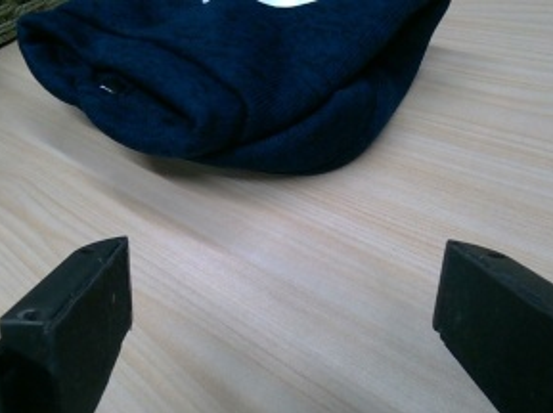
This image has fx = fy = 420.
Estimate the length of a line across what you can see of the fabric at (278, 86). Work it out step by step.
Physical span ~ 18.7 cm
Edge pixels: (44, 86), (408, 86)
Apparent span = 408 - 44 = 364 px
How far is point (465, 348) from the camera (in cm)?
8.6
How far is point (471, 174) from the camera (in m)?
0.178
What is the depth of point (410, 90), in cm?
22.2
